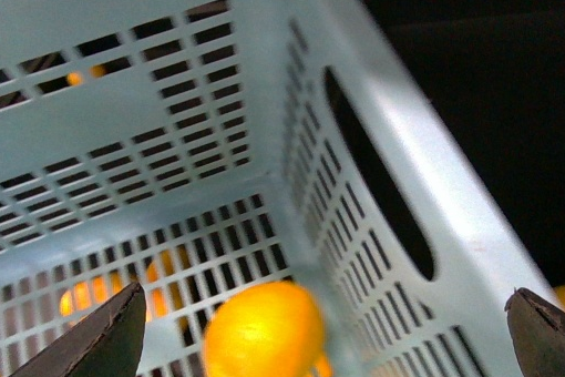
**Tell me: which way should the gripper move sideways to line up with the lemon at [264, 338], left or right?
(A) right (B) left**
B

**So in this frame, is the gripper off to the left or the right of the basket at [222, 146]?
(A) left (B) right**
B

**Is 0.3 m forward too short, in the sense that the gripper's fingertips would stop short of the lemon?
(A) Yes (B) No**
B

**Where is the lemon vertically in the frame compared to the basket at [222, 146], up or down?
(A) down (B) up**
A

